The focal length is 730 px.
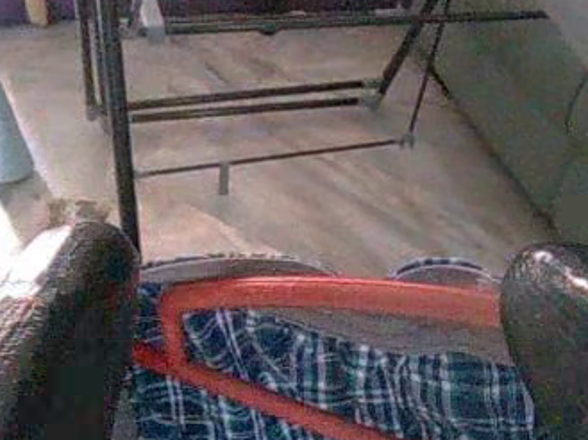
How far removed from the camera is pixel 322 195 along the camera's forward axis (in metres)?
1.168

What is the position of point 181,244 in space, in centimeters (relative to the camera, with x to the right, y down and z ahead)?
(-16.5, 3.6, 106.2)

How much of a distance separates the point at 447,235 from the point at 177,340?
95.9cm

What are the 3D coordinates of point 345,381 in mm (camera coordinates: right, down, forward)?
(16, 50, 223)

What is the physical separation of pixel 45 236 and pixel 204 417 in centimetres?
17.3

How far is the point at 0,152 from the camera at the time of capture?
1.072m

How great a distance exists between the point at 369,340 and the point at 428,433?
40 mm

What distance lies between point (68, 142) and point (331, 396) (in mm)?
1047

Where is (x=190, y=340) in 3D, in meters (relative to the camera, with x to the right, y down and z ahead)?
(-0.032, 0.037, 0.221)

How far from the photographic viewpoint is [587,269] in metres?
0.086

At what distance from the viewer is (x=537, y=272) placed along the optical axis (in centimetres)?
9.3

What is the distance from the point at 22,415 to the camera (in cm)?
6.1

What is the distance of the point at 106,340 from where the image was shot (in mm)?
82

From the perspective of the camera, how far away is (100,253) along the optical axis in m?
0.087

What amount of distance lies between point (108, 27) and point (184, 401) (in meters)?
0.463

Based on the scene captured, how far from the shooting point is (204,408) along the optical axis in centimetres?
24.8

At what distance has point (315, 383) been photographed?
0.739ft
